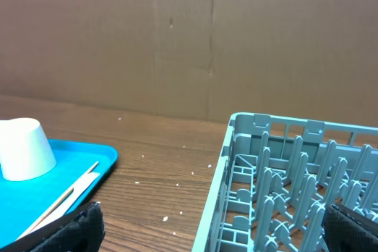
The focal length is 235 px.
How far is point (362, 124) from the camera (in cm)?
57.4
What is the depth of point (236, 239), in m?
0.29
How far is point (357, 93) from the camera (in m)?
0.55
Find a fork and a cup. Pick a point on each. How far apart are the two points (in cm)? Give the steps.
Fork: at (63, 195), depth ≈ 34.0 cm
Cup: at (23, 149), depth ≈ 36.8 cm
Difference in the image plane ≈ 10.6 cm
Depth difference = 36.8 - 34.0 = 2.8 cm
Distance = √(difference in the image plane² + depth difference²) = √(10.6² + 2.8²) = 11.0 cm
